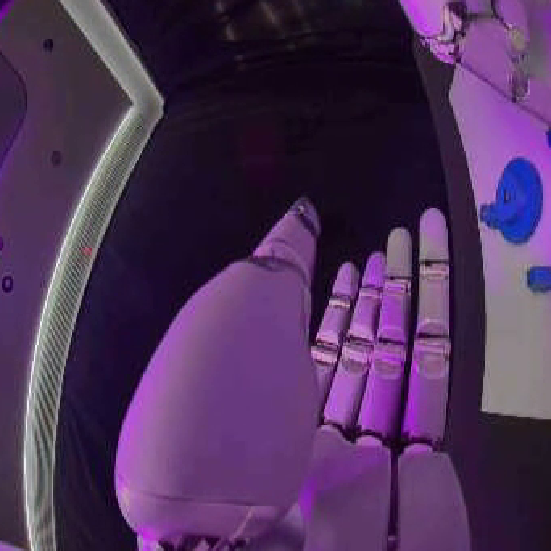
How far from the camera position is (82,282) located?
1041mm

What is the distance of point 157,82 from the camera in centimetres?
139.2

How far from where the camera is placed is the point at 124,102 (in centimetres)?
124.9

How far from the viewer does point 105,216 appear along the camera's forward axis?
117.0 cm

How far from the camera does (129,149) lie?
129.7 centimetres

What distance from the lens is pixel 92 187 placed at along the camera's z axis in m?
1.118

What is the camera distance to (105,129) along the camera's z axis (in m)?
1.171
